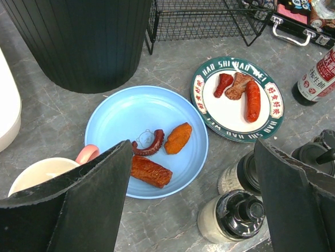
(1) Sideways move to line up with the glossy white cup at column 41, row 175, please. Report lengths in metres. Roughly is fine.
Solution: left 0.18 m
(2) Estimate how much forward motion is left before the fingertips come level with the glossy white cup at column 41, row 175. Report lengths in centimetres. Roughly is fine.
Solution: 5 cm
